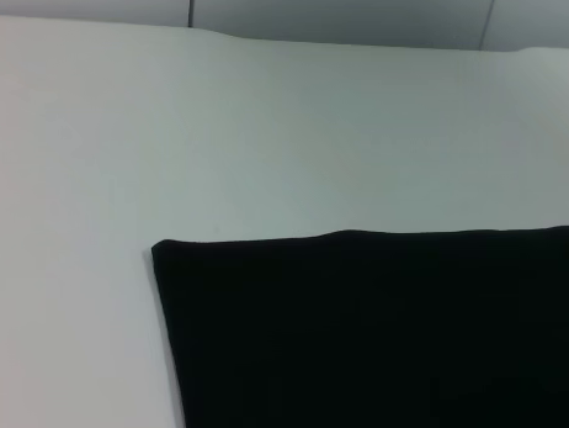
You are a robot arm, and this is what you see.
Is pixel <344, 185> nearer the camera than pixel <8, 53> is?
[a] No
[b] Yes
b
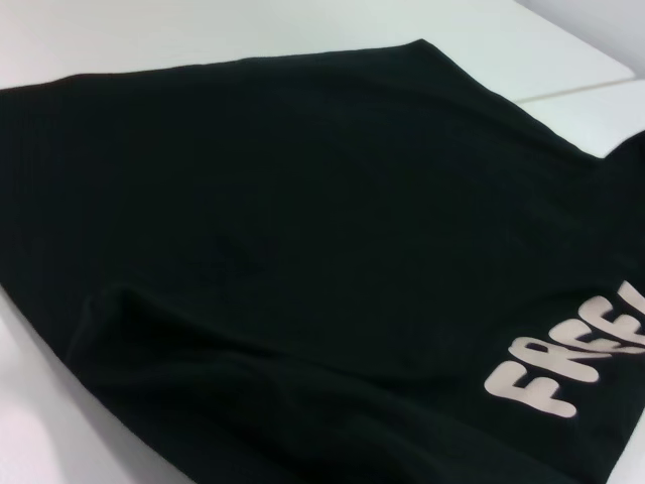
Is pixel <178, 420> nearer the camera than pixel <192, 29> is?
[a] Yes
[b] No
a
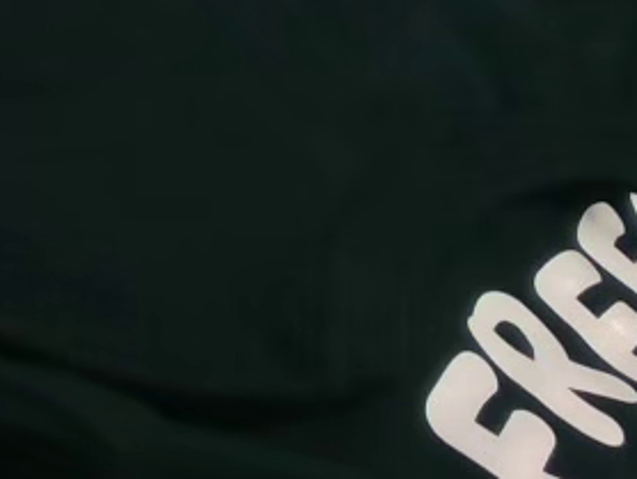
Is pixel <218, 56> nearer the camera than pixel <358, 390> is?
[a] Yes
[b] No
b
